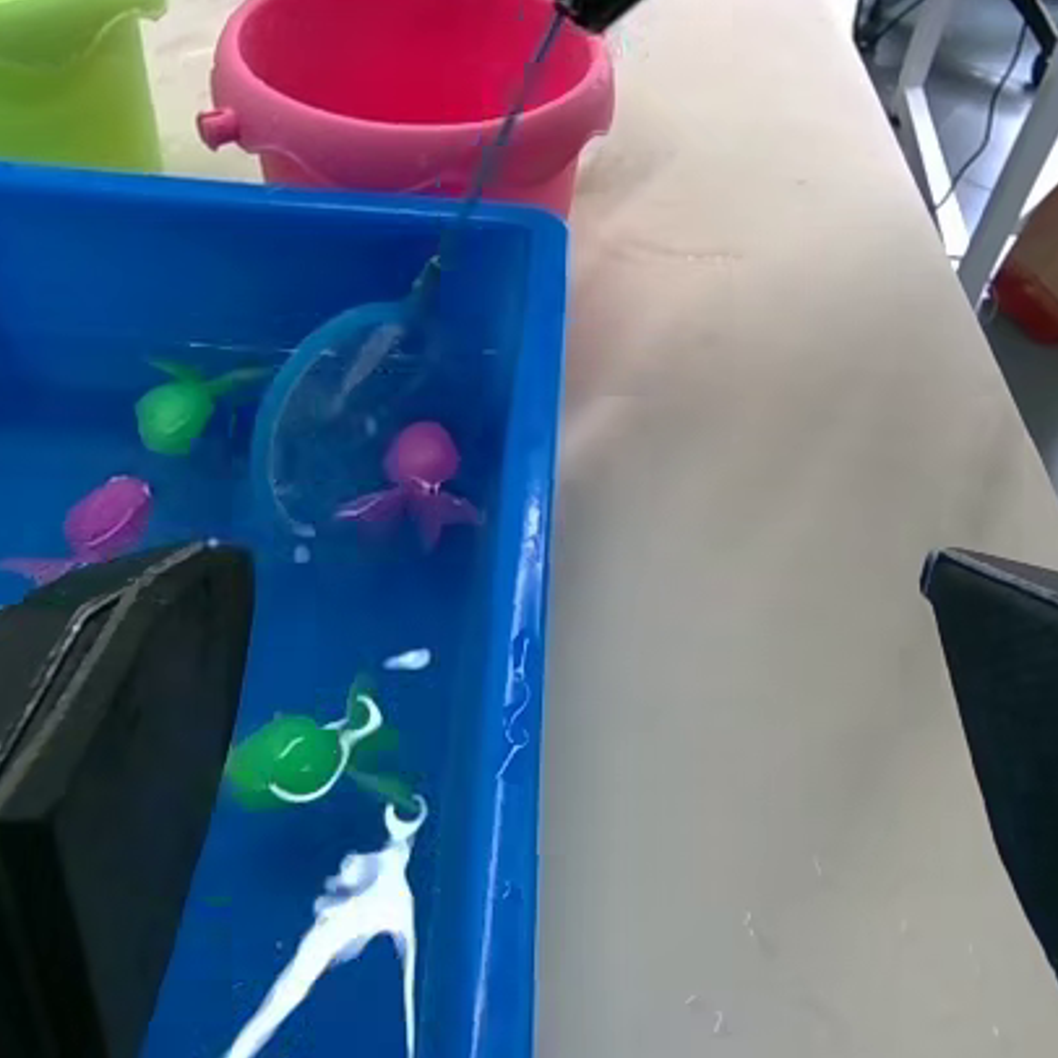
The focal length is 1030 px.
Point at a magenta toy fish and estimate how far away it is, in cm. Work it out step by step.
Location: (105, 522)
Opposite edges: (32, 579), (150, 490)
Apparent size = √((150 - 32)² + (579 - 490)²) = 148 px
True size ≈ 3.3 cm
Depth = focal length × true size / apparent size = 1030 × 3.3 / 148 = 23.0 cm
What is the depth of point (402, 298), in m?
0.250
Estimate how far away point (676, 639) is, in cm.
24.6
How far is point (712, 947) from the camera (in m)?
0.194
